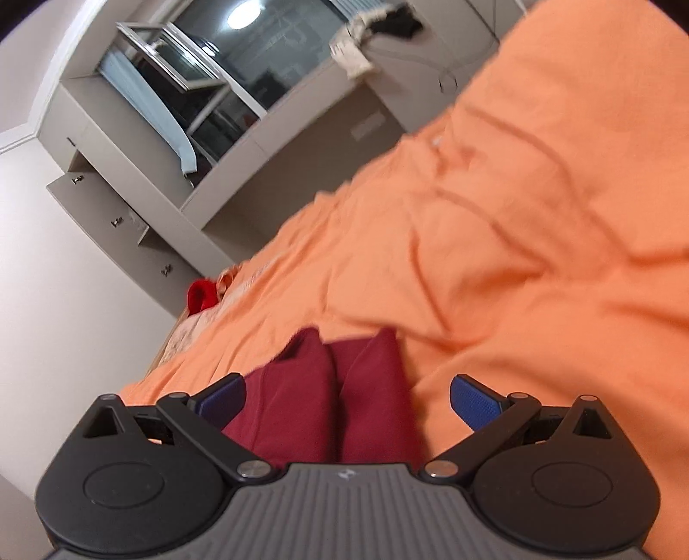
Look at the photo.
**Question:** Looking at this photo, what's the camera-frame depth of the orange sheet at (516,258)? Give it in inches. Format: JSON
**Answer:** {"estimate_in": 8.3}

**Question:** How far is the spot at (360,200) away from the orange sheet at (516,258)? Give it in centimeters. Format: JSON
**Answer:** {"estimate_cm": 34.6}

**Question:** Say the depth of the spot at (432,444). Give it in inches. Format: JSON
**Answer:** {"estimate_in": 6.6}

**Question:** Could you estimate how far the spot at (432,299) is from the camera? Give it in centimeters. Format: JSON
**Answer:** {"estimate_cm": 24.6}

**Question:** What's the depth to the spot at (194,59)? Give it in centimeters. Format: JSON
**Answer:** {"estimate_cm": 159.6}

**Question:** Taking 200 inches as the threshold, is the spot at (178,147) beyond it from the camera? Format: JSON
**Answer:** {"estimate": false}

